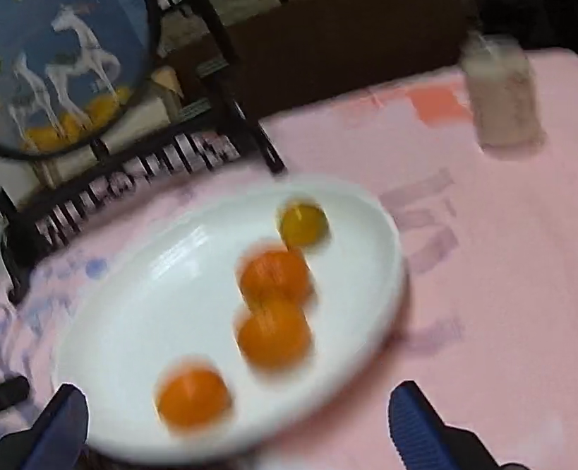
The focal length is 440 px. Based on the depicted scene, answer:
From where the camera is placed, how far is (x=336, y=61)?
1.086m

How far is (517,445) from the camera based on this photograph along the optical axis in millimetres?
157

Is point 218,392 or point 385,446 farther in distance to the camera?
point 218,392

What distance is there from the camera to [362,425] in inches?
7.91

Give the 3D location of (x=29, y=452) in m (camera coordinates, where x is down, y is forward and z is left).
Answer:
(0.045, 0.070, 0.054)

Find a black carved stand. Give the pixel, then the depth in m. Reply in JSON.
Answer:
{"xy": [48, 44], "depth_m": 0.426}

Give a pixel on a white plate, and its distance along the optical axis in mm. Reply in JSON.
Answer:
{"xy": [140, 321], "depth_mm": 332}

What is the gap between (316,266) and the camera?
313 millimetres

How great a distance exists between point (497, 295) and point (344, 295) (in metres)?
0.098

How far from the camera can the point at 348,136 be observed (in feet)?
1.631

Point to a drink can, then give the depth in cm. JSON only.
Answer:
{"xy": [502, 101], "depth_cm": 32.2}

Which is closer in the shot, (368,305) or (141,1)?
(368,305)

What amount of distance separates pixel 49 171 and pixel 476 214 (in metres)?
1.534

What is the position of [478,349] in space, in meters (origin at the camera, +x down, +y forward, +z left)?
(0.058, 0.209, -0.102)

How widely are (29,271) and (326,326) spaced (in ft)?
1.527

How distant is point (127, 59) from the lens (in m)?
0.463

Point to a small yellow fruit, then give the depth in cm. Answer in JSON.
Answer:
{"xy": [303, 222], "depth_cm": 32.0}

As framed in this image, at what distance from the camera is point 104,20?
435 mm

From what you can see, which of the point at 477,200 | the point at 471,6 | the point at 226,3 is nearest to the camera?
the point at 477,200

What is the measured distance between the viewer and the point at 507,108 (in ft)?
1.061

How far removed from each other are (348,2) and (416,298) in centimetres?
97.5
